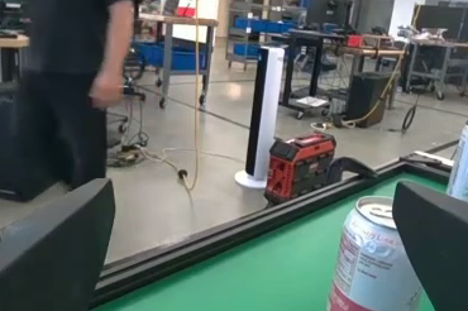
(1) In the wrist view, how should the gripper be shifted to sit in line with the red-and-white can at x=376, y=291?
(A) 4 inches right, 6 inches up
(B) 4 inches left, 6 inches up
(C) 4 inches right, 6 inches down
(D) 4 inches left, 6 inches down
Solution: C
(2) Give the along-axis distance from the fingertip plane to the red-and-white can at x=376, y=291.
(A) 5 inches
(B) 3 inches
(C) 4 inches
(D) 7 inches
Solution: A
